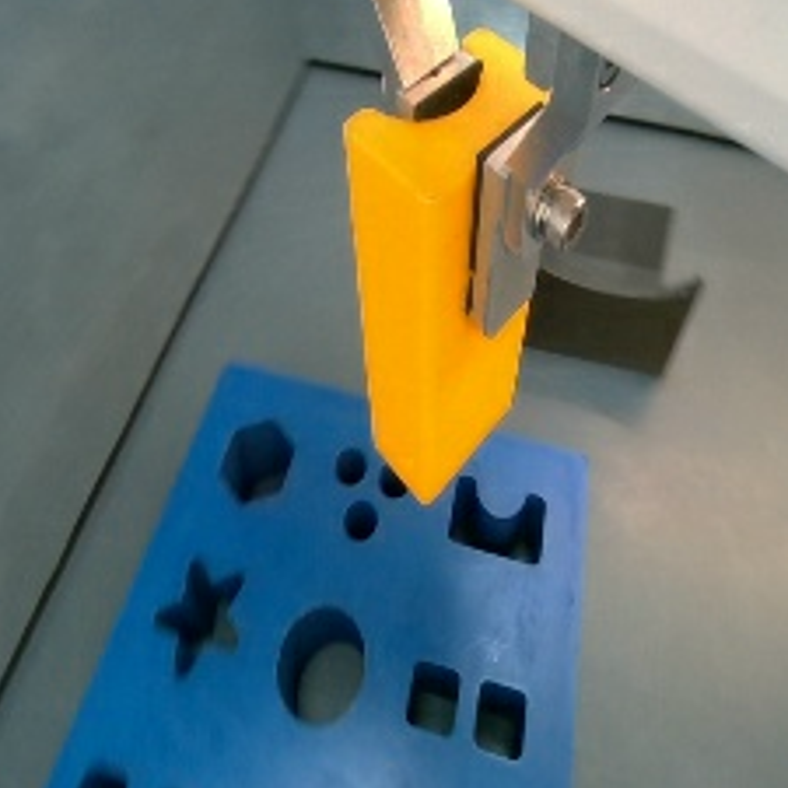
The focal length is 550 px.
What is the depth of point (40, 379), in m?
0.330
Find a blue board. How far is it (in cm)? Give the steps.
Position in the image: (299, 639)
Opposite edges: (130, 594), (577, 620)
Size in the image = sqrt((577 - 130)^2 + (620 - 594)^2) = 448 px
Actual size ≈ 23.1 cm
Depth = focal length * actual size / size in the image = 550 * 23.1 / 448 = 28.4 cm
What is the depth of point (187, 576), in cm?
28.8
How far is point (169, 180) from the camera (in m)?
0.410
